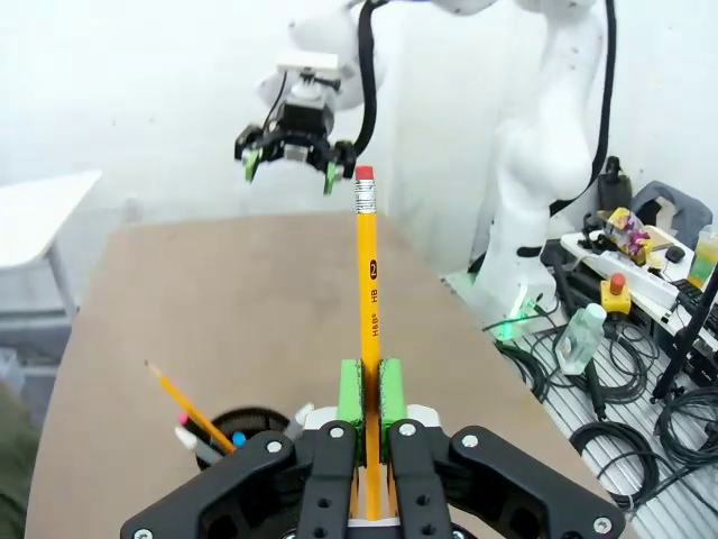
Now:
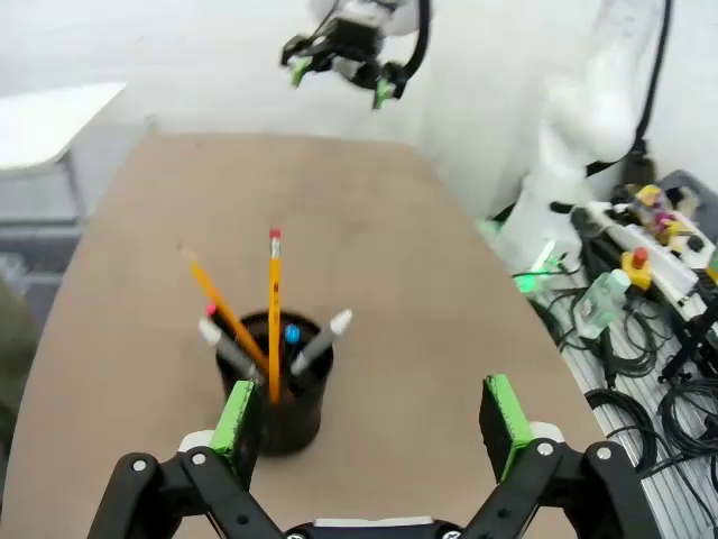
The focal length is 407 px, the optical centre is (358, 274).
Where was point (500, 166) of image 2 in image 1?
[475, 212]
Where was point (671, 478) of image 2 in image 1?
[678, 493]
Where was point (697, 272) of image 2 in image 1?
[678, 284]
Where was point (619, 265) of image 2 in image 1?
[598, 295]
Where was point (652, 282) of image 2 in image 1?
[633, 304]
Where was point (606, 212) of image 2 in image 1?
[580, 243]
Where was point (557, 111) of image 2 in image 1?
[511, 157]
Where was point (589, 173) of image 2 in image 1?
[553, 212]
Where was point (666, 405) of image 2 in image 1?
[662, 424]
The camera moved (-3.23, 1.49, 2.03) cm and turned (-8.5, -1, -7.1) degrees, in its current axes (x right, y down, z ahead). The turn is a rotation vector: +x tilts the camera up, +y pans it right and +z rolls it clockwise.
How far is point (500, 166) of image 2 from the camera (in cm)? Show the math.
Same point in image 1: (475, 212)
Lens distortion: too large to triangulate
Estimated depth: about 213.9 cm
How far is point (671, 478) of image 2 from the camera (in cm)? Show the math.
Same point in image 1: (678, 493)
Lens distortion: too large to triangulate
Estimated depth: about 45.2 cm
